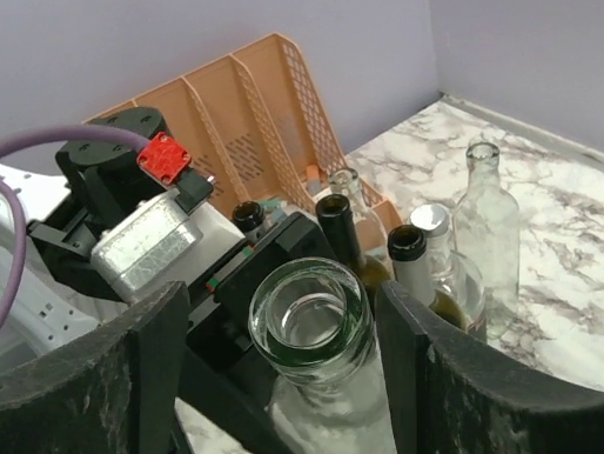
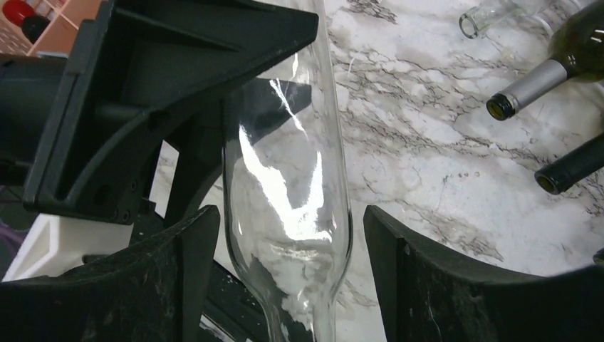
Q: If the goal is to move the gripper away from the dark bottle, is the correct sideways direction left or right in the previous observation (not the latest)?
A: Left
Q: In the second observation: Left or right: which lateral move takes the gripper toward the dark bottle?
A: Right
